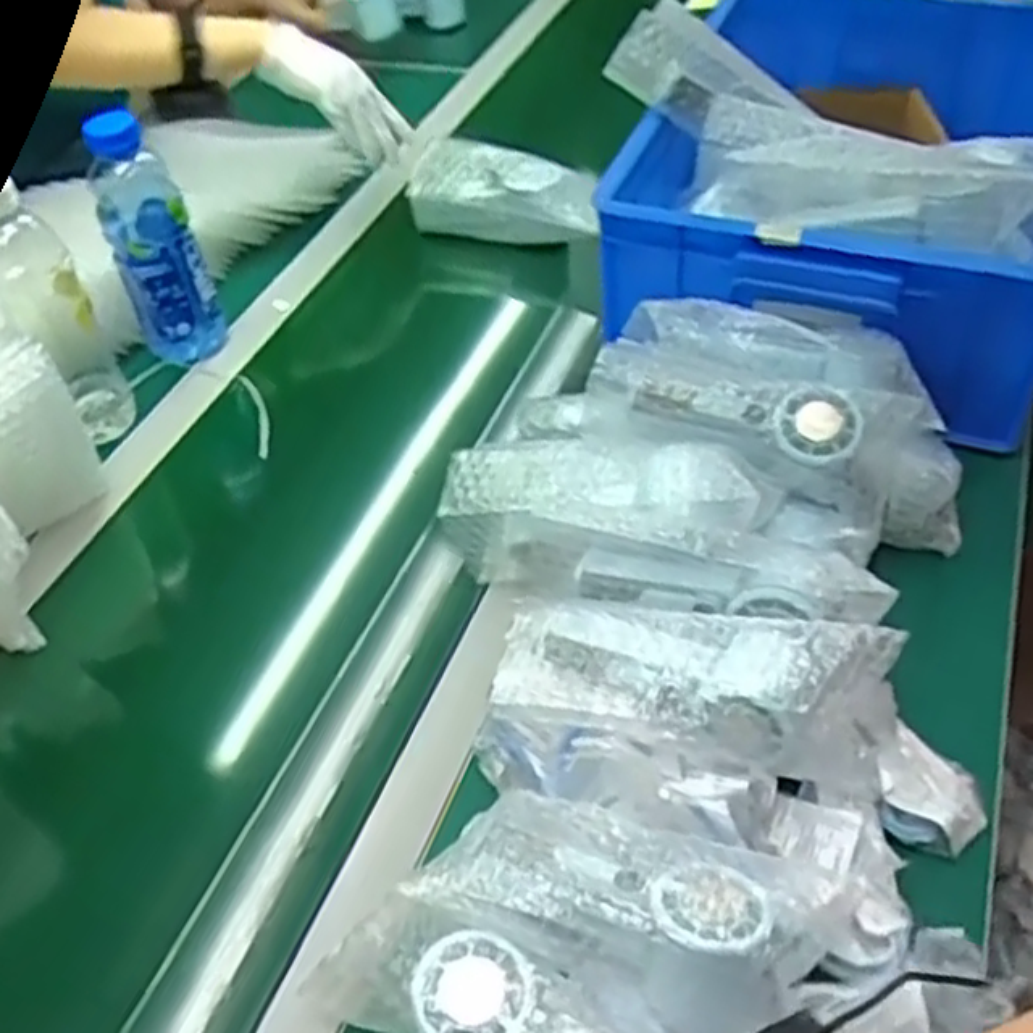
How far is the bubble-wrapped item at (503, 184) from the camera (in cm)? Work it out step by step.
Opposite edges: (407, 185), (597, 215)
True size ≈ 18.9 cm
Size in pixels = √((597 - 407)² + (215 - 185)²) = 192 px
Focal length ≈ 1050 px
Distance from the camera = focal length · true size / size in pixels = 1050 · 18.9 / 192 = 103.4 cm
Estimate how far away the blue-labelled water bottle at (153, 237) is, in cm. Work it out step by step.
Opposite edges: (104, 111), (196, 364)
True size ≈ 22.6 cm
Size in pixels = √((196 - 104)² + (364 - 111)²) = 269 px
Distance from the camera = focal length · true size / size in pixels = 1050 · 22.6 / 269 = 88.2 cm
